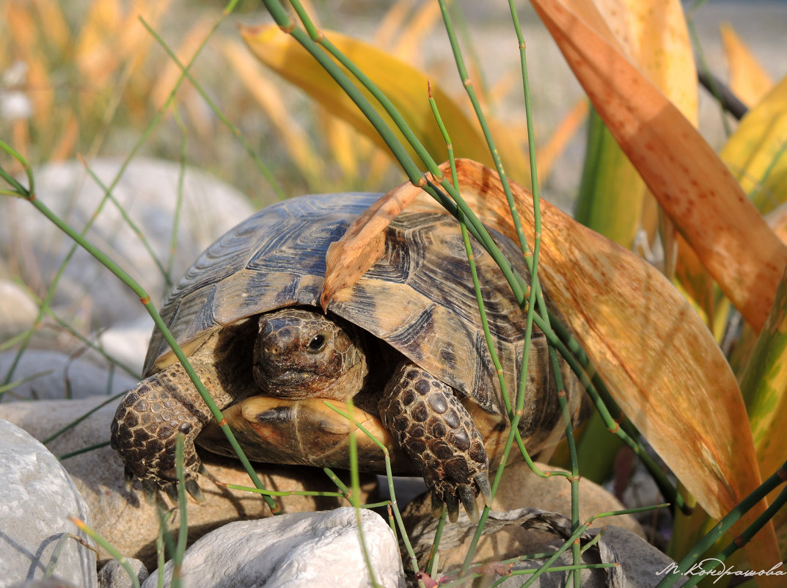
Estimate the distance between the camera and the tortoise at (x=344, y=347). Answer in inches. Just the number.
12.1

